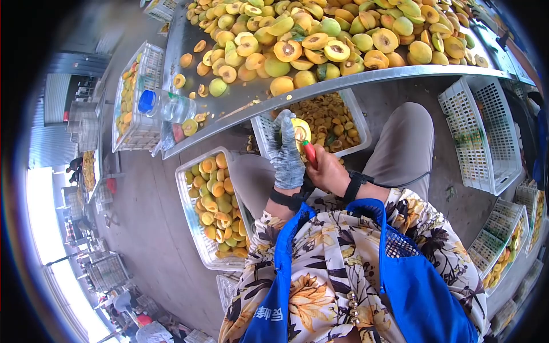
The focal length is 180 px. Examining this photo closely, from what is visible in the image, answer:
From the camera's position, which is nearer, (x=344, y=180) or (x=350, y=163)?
(x=344, y=180)

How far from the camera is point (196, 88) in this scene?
0.506 m

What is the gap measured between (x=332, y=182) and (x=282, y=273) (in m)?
0.186

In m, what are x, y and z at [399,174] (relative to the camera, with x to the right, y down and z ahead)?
(0.252, -0.007, 0.354)

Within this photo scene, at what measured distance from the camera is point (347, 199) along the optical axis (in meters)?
0.313

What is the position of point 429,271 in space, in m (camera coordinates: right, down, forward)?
(0.180, 0.123, 0.148)

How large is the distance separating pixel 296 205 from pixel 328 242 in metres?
0.101

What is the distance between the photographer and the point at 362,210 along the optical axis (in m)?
0.308

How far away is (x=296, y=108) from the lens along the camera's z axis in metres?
0.754

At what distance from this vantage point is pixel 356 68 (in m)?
0.326

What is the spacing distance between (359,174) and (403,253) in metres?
0.173

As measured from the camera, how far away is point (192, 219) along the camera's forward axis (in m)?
0.745

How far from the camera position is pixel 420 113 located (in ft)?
1.093

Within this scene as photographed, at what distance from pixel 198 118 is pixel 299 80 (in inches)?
13.16

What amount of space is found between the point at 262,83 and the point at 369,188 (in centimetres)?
37.7

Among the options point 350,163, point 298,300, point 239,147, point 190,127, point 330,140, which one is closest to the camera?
point 298,300

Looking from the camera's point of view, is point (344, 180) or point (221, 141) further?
point (221, 141)

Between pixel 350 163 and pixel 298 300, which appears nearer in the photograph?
pixel 298 300

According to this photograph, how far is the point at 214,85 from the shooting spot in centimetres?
44.4

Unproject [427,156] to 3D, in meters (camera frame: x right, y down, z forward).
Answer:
(0.338, -0.052, 0.336)

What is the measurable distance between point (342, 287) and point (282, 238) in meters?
0.113

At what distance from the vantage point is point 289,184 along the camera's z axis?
1.044 feet

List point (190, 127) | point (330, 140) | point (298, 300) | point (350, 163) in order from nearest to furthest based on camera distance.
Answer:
point (298, 300), point (190, 127), point (330, 140), point (350, 163)
